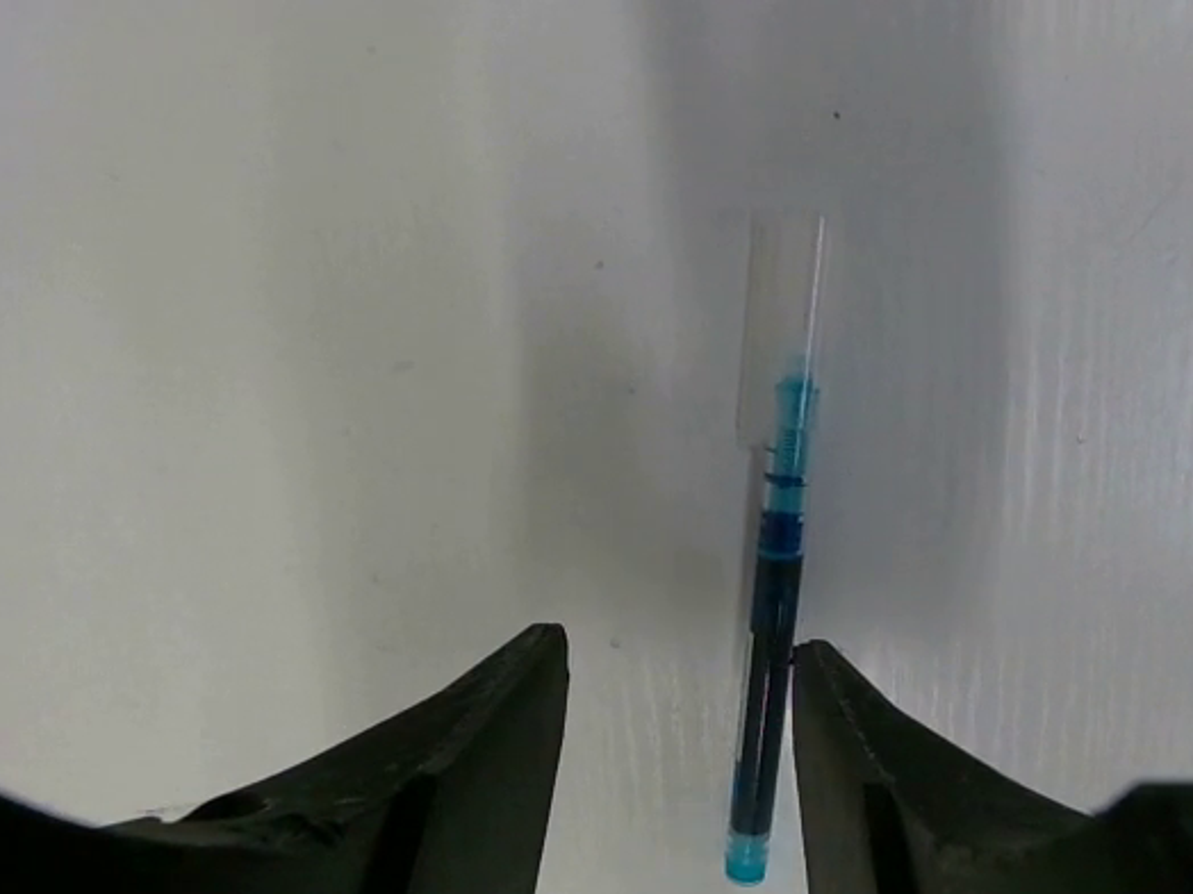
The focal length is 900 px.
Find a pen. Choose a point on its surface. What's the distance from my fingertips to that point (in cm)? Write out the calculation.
Where the fingertips would meet: at (673, 654), depth ≈ 14.9 cm
Pen: at (788, 244), depth ≈ 17.2 cm
Ahead = object depth − fingertip depth = 17.2 − 14.9 = 2.3 cm
Right of the fingertips ≈ 2.1 cm
Down from the fingertips ≈ -7.6 cm
Total distance = √(ahead² + right² + down²) = √(2.3² + 2.1² + (-7.6)²) = 8.2 cm
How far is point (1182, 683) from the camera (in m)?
0.18
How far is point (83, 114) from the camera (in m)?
0.18
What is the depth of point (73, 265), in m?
0.19
